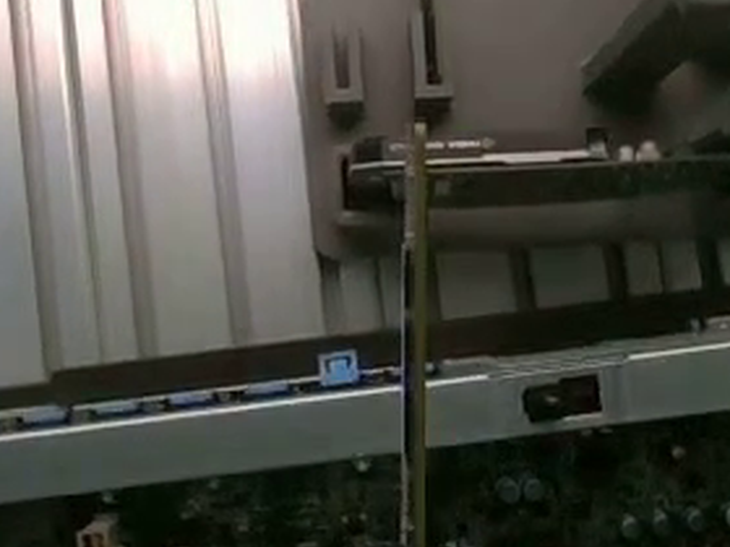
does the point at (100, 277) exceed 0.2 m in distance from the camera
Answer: yep
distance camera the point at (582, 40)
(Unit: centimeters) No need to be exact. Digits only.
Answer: 43
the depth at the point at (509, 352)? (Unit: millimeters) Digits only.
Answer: 412
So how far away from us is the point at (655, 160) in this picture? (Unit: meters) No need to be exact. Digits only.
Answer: 0.35
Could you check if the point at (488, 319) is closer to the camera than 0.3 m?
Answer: nope
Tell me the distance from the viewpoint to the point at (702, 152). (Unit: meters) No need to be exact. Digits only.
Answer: 0.37
